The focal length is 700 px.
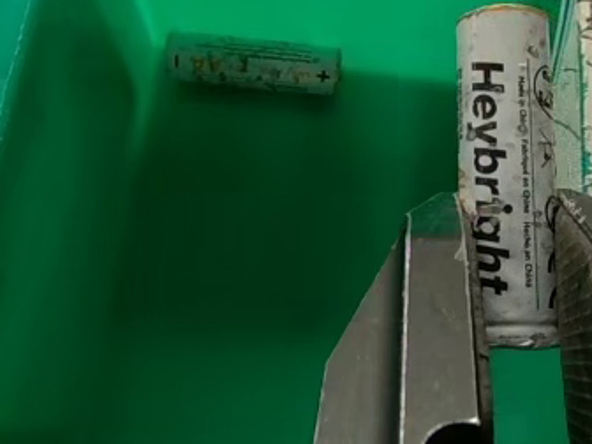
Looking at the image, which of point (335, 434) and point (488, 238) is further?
point (488, 238)

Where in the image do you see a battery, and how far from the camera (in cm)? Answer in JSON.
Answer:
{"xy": [504, 162], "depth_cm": 9.9}

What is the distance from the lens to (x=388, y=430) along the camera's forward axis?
60 millimetres

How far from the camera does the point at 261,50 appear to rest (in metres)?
0.194

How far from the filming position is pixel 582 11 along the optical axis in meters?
0.125

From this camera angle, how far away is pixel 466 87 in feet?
0.349

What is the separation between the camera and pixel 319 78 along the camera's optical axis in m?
0.197

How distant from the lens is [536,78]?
106 mm

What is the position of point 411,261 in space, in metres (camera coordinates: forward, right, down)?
(0.077, 0.013, 0.004)

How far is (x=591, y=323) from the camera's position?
6.9 centimetres

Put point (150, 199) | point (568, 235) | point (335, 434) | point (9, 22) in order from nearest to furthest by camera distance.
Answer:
point (335, 434) < point (568, 235) < point (9, 22) < point (150, 199)

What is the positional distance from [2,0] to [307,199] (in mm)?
93

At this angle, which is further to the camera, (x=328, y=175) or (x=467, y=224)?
(x=328, y=175)

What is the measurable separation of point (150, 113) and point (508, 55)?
4.69 inches

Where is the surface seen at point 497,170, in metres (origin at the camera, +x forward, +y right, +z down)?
(0.099, 0.030, -0.008)

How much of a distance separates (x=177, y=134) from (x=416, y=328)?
0.470ft

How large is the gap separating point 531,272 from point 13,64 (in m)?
0.092

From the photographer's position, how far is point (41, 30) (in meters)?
0.131

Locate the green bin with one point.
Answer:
(101, 328)
